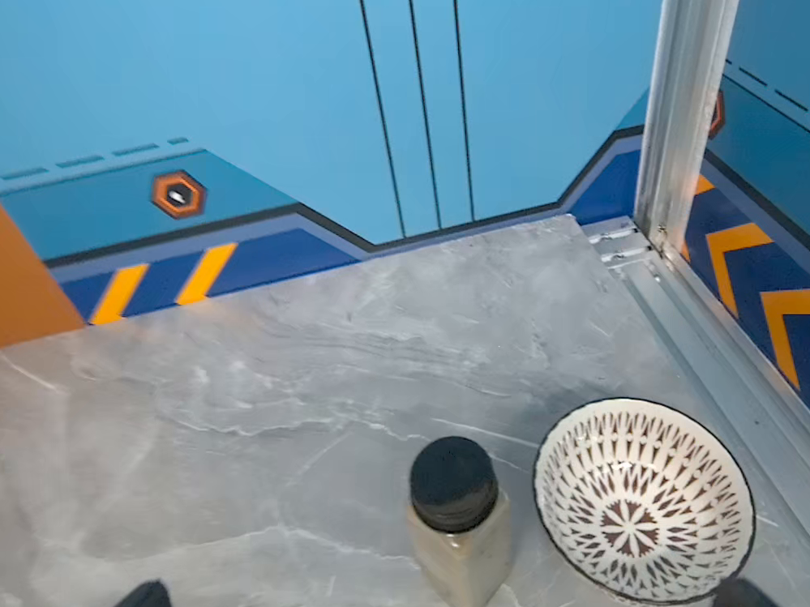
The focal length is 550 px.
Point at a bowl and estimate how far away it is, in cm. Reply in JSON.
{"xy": [644, 497], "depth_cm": 33.6}
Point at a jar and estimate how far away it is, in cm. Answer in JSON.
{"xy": [459, 523], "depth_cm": 25.6}
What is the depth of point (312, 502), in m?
0.379
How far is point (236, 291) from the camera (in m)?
0.548
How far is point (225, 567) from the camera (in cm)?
35.5
